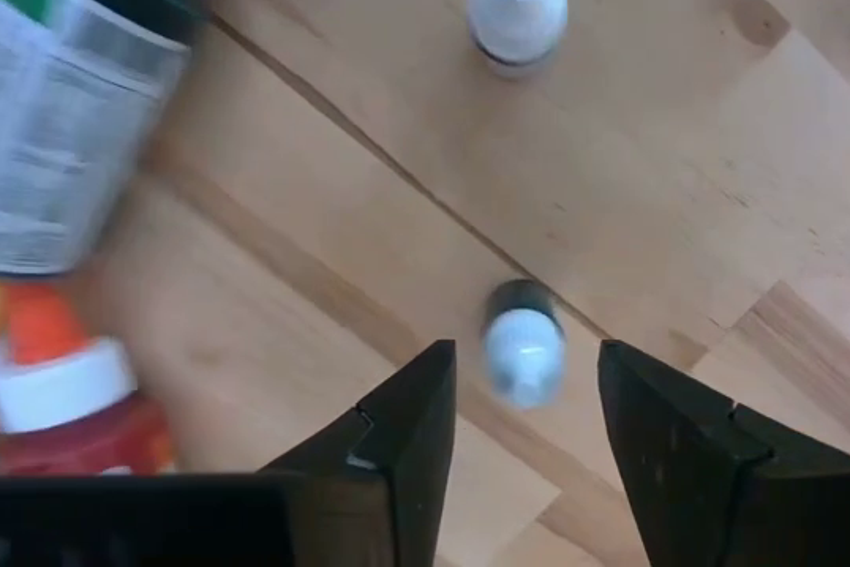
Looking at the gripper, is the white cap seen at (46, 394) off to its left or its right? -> Should be left.
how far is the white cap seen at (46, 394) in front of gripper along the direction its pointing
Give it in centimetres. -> Around 1.0 cm forward.
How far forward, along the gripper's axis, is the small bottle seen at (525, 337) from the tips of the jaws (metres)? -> Estimated 0.006 m.
